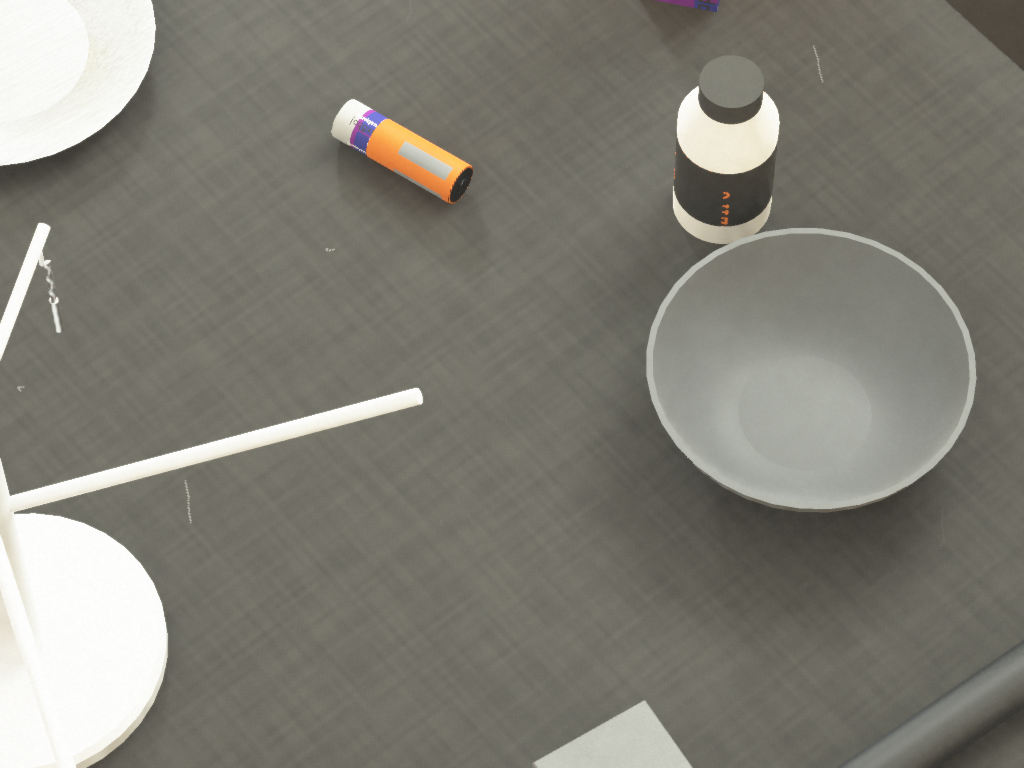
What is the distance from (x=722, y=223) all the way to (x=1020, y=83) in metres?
0.179

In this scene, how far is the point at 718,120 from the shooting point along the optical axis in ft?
5.502

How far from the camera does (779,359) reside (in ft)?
5.606

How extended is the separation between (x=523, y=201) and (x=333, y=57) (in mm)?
128

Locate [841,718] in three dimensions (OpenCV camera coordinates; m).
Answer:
(0.147, 0.149, 1.616)

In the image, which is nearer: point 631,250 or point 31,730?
point 31,730

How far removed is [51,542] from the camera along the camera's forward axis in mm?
1648

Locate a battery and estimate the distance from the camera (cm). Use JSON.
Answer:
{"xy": [402, 151], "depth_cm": 175.2}

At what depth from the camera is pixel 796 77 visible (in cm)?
179.8

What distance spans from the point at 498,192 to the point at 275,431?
327mm

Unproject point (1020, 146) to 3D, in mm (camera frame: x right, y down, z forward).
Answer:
(249, -116, 1776)

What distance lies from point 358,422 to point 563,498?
10.4 centimetres

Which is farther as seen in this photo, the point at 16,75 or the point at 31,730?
the point at 16,75

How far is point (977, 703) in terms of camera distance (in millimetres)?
1592

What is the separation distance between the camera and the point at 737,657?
5.355 feet

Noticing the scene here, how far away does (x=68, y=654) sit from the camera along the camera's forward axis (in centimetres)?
161.8

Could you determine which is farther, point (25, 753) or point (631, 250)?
point (631, 250)

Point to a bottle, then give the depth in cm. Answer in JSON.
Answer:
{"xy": [725, 153], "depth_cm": 168.6}

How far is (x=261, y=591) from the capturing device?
165.0cm
